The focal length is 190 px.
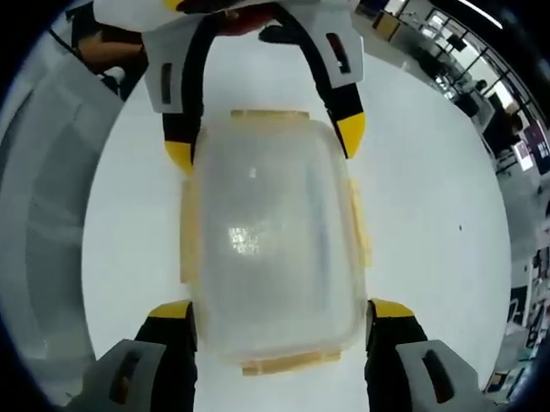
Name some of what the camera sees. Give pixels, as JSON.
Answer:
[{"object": "side latch", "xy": [358, 220]}]

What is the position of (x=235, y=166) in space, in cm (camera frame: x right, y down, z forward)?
(-3.4, -3.4, 15.7)

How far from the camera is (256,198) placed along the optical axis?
6.09 inches

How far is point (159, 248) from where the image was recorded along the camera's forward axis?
6.36 inches

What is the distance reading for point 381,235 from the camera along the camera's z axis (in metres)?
0.200

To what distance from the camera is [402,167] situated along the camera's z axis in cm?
24.1

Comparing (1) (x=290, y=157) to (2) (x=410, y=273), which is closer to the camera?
(1) (x=290, y=157)

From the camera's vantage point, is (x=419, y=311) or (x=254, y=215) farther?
(x=419, y=311)

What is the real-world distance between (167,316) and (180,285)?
0.287 ft

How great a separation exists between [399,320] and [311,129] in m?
0.168

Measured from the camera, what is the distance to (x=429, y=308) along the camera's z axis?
17.9 cm

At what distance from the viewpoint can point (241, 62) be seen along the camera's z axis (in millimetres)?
264

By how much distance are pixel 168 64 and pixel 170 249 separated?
0.516ft

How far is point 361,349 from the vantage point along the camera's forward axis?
15.5 cm

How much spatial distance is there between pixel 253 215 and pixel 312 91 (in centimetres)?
22.8

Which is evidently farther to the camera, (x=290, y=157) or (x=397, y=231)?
(x=397, y=231)

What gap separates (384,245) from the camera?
7.76 inches

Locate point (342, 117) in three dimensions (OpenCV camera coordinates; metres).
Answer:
(0.043, -0.057, 0.108)
